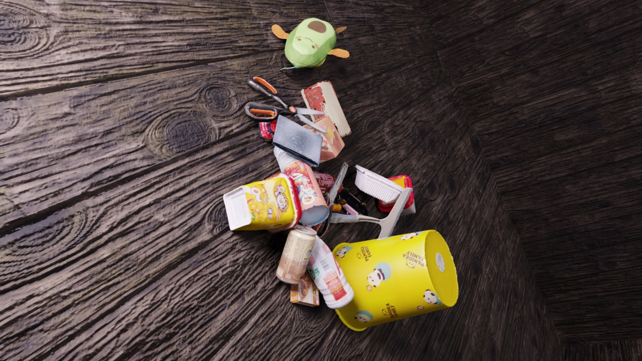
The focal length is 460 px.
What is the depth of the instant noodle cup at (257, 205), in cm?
93.3
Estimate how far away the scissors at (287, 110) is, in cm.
110.0
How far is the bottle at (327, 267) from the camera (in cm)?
102.8
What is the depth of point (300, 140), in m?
1.030
